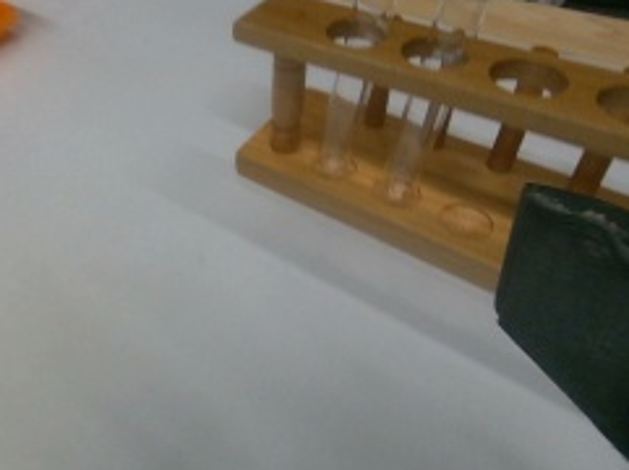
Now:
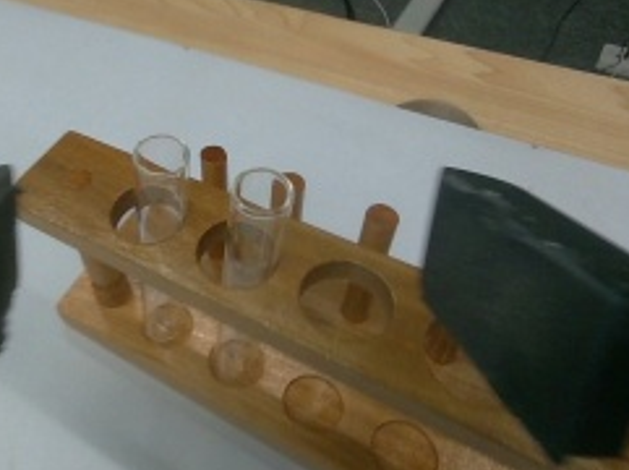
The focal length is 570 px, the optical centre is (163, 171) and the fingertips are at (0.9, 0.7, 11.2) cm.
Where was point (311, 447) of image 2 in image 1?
[467, 248]
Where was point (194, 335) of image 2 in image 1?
[358, 174]
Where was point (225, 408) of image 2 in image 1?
[389, 222]
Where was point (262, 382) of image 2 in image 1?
[421, 203]
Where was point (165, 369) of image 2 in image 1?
[334, 194]
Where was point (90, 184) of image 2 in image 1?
[304, 17]
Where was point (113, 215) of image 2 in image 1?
[329, 34]
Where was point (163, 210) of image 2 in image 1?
[366, 36]
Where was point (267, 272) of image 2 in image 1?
[462, 60]
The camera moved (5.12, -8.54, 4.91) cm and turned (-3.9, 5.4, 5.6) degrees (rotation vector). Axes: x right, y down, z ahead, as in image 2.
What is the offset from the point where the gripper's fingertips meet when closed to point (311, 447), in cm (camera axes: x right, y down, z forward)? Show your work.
Same point in image 1: (467, 248)
Lens distortion: small
Without the rotation = (467, 248) rotated by (3.9, -5.4, -5.6) degrees = (404, 180)
Shift in y = 180 - 447 = -267 px
Pixels from centre = 180 - 171 = 9 px
Depth = (focal length × move down - pixels from centre × move ahead) / shift = (570 × (-8.54) - 9 × 4.91) / (-267) = (-4867.8 - 44.19) / (-267) = -4911.99 / (-267) = 18.4 cm
Right of the camera = (x - centre x) × depth / focal length = (311 - 163) × 18.4 / 570 = 4.8 cm
Down from the camera = (y - centre y) × depth / focal length = (447 - 171) × 18.4 / 570 = 8.9 cm
Offset = (right, down, depth) - fingertips = (4.8, 8.9, 18.4) - (0.9, 0.7, 11.2) = (3.9, 8.2, 7.2) cm
Would closing now pinch that exact spot? no
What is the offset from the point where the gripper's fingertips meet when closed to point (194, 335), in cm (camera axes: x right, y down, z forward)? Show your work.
Same point in image 1: (358, 174)
Lens distortion: small
Without the rotation = (358, 174) rotated by (3.9, -5.4, -5.6) degrees = (298, 120)
Shift in y = 120 - 335 = -215 px
Pixels from centre = 120 - 171 = -51 px
Depth = (focal length × move down - pixels from centre × move ahead) / shift = (570 × (-8.54) - (-51) × 4.91) / (-215) = (-4867.8 - (-250.41)) / (-215) = -4617.39 / (-215) = 21.5 cm
Right of the camera = (x - centre x) × depth / focal length = (194 - 163) × 21.5 / 570 = 1.2 cm
Down from the camera = (y - centre y) × depth / focal length = (335 - 171) × 21.5 / 570 = 6.2 cm
Offset = (right, down, depth) - fingertips = (1.2, 6.2, 21.5) - (0.9, 0.7, 11.2) = (0.3, 5.5, 10.3) cm
Would closing now pinch that exact spot? no
